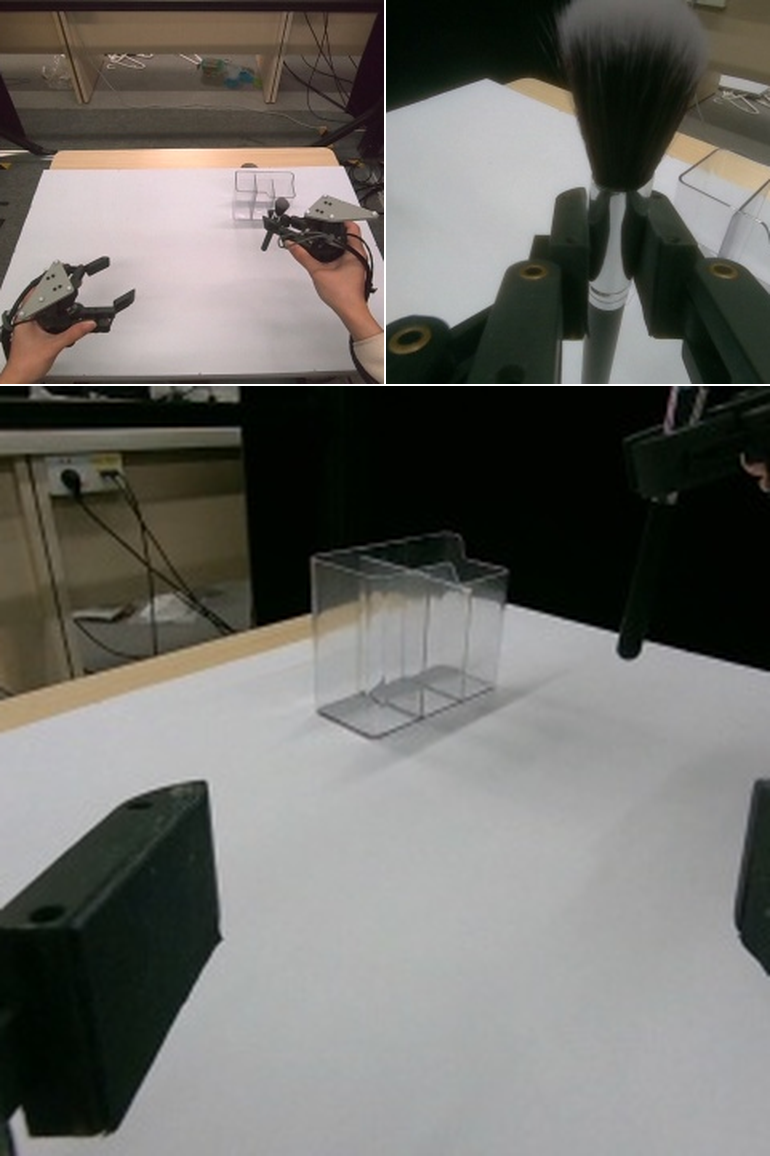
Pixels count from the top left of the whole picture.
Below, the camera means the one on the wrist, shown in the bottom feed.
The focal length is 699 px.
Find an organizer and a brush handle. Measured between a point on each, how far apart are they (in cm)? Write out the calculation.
Organizer: pixel (412, 628), depth ~ 42.5 cm
Brush handle: pixel (636, 580), depth ~ 32.5 cm
Offset in the image plane ~ 10.7 cm
Depth offset = 42.5 - 32.5 = 10.0 cm
Distance = sqrt(offset in the image plane**2 + depth offset**2) = sqrt(10.7**2 + 10.0**2) = 14.6 cm
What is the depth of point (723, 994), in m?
0.273
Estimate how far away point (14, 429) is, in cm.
103.9
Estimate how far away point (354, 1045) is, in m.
0.242
